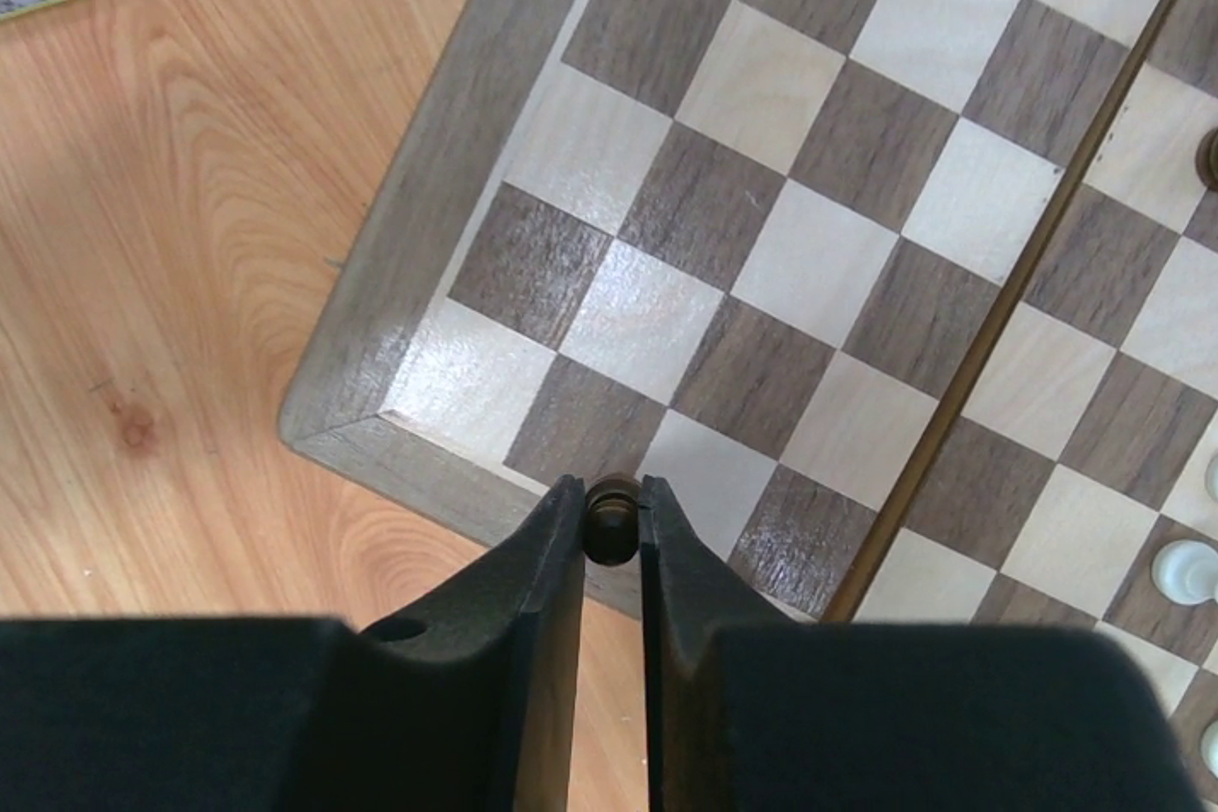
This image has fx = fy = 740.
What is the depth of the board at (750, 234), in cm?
17.6
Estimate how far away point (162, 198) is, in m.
0.20
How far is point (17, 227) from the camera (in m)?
0.20
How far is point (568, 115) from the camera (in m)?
0.17
